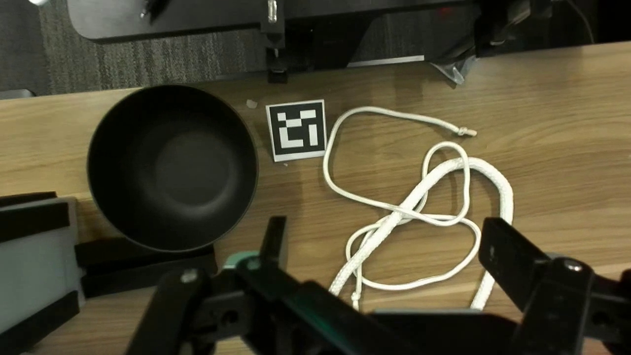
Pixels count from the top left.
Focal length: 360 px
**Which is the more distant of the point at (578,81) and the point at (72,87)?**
the point at (72,87)

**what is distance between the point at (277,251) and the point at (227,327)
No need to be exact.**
3 cm

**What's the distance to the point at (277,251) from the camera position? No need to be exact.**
13 cm

